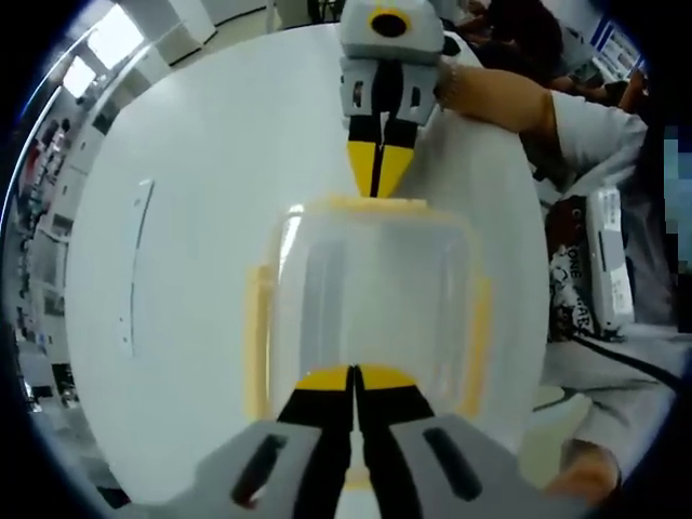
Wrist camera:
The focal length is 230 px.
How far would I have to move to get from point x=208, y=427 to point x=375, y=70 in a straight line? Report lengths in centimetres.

41.3 cm

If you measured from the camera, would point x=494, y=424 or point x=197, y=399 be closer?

Point x=494, y=424

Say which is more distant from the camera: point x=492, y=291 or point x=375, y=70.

Point x=492, y=291

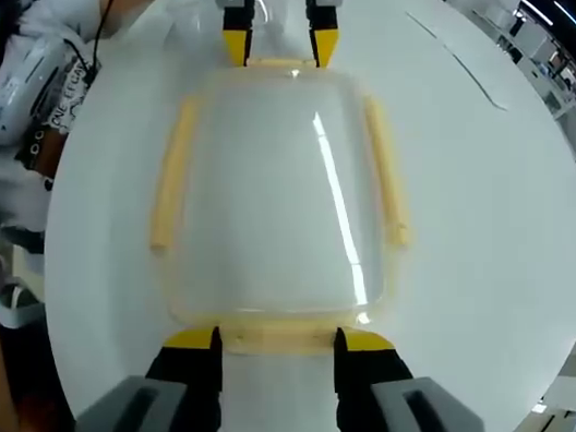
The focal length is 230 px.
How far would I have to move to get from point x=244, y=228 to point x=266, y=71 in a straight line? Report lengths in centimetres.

14.8 cm

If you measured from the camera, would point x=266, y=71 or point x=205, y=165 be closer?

Point x=205, y=165

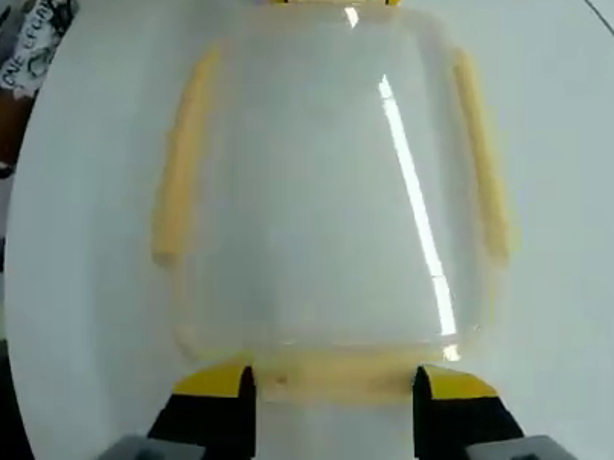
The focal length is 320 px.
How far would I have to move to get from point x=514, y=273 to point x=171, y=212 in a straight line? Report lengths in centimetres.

16.0 cm

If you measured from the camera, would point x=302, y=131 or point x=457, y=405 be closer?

Point x=457, y=405

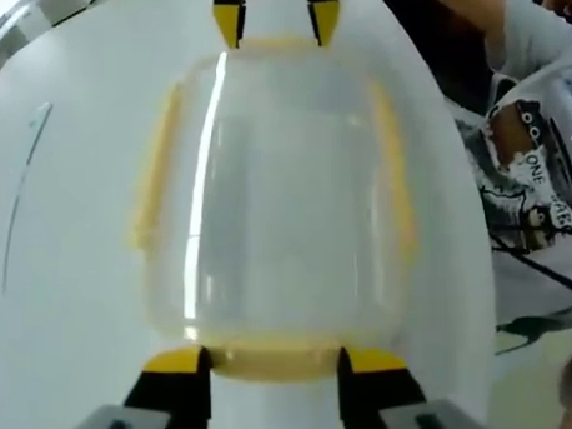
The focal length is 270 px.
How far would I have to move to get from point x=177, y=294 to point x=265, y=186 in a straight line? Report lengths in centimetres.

10.5 cm

